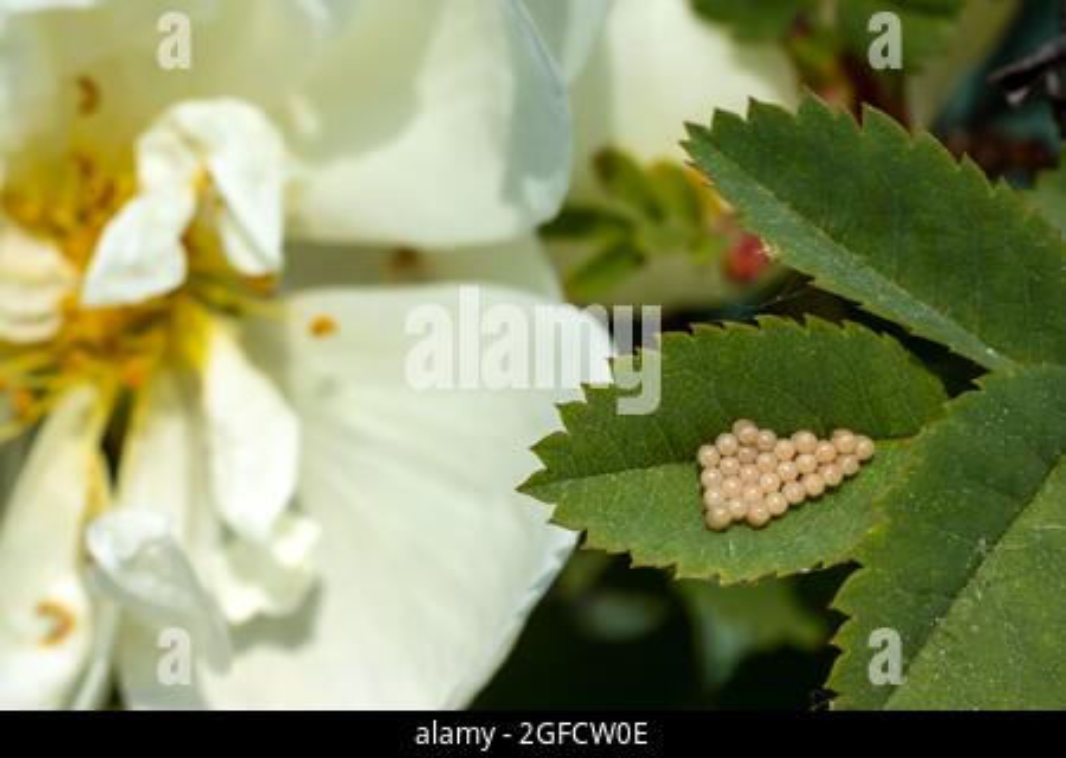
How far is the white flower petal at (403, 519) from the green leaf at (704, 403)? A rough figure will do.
around 4 cm
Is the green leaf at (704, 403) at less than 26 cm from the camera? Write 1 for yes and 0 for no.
1
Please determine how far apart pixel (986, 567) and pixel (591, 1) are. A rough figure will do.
around 4 cm
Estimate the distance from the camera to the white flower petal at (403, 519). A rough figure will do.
around 17 cm
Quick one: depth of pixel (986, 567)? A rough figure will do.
around 13 cm
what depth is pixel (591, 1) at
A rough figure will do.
around 15 cm
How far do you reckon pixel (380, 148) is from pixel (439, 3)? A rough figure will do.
around 1 cm
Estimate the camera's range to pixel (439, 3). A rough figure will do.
around 16 cm
